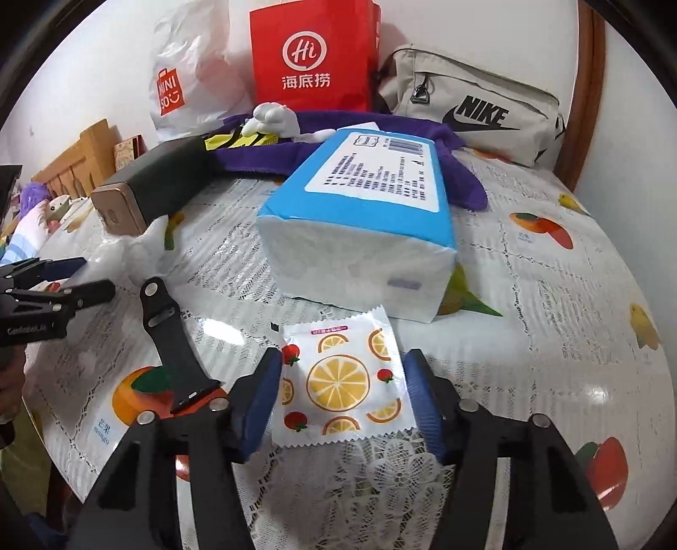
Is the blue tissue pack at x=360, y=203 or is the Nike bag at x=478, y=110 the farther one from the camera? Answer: Nike bag
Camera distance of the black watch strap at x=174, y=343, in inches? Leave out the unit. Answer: 4.9
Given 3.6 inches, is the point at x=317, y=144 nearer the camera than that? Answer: No
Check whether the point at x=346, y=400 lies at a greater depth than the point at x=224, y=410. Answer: Yes
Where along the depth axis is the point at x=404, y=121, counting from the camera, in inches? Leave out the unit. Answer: 13.7
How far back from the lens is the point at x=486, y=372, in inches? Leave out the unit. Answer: 4.6
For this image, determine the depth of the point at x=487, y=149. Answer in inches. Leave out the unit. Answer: 14.4
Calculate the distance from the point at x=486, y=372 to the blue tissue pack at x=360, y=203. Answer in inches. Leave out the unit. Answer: 4.2
